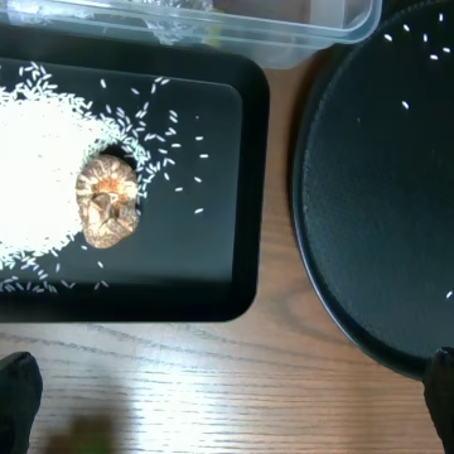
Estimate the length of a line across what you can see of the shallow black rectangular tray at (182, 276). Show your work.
Real size ≈ 19.4 cm
Edge pixels: (47, 32), (47, 320)
Size in pixels = 320 - 32 = 288 px
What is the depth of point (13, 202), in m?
0.290
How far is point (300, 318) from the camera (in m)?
0.350
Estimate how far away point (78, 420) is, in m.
0.316
